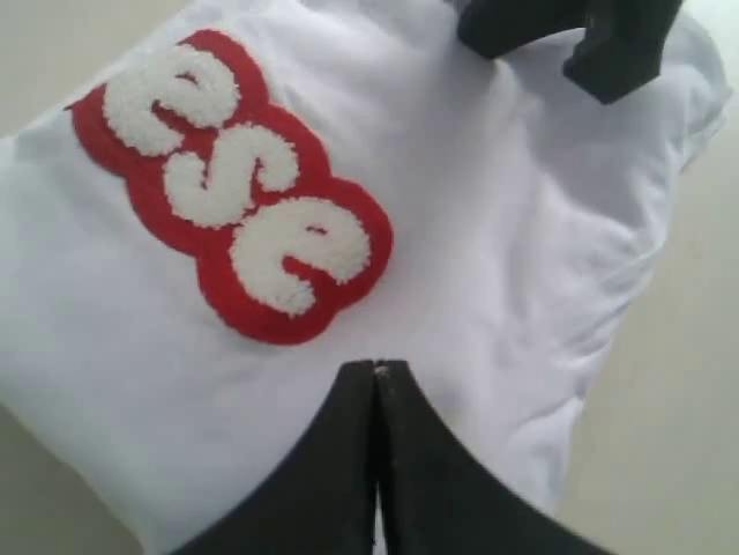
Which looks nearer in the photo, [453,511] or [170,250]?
[453,511]

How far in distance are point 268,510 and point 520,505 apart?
30mm

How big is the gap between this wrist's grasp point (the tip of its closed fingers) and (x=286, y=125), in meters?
0.10

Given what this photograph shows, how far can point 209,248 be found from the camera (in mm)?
164

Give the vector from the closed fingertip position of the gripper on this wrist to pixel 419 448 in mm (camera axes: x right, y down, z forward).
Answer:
(6, -4, -38)

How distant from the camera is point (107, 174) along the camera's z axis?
162 millimetres

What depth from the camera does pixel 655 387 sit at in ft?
0.80

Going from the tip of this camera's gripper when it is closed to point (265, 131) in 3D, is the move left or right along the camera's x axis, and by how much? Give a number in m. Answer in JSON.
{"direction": "left", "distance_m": 0.033}

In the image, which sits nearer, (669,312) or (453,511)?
(453,511)

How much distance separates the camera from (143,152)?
0.529ft

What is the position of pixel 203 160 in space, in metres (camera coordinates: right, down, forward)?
(-0.048, -0.027, 0.168)

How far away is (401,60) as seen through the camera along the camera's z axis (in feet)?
0.64

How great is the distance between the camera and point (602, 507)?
22.7cm

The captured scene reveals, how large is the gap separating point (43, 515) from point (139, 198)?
10.3 centimetres

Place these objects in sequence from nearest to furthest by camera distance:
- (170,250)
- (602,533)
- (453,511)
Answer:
1. (453,511)
2. (170,250)
3. (602,533)

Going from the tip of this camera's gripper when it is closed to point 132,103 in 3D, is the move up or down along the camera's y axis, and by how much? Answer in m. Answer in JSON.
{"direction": "up", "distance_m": 0.074}

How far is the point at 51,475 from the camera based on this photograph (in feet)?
0.59

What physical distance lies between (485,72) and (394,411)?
0.15 meters

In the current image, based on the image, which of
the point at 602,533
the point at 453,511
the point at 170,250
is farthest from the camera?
the point at 602,533

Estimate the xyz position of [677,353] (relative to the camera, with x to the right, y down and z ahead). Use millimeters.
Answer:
(135, 44, 250)

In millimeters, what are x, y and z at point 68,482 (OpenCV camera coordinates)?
(-93, 72, 180)

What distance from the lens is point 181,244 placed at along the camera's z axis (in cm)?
16.3

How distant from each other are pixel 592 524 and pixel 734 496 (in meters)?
0.06

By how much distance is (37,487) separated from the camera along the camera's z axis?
0.18 metres

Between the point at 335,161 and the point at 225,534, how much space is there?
0.13m
